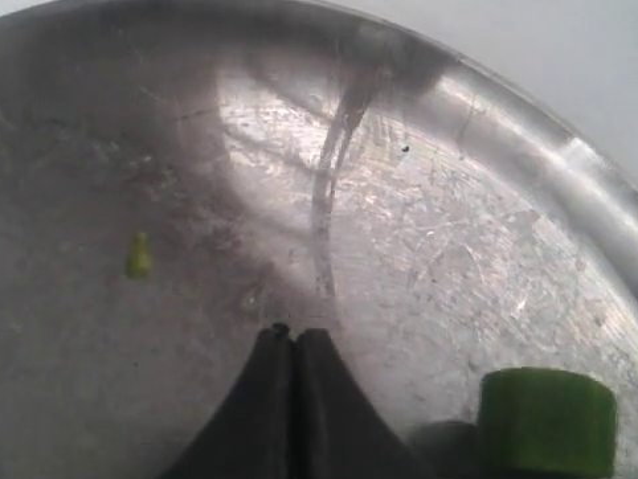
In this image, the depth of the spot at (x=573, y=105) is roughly 10.2 in.
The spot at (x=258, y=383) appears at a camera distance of 3.7 in.
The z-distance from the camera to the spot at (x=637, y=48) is 12.5 in.
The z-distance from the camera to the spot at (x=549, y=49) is 10.8 in.
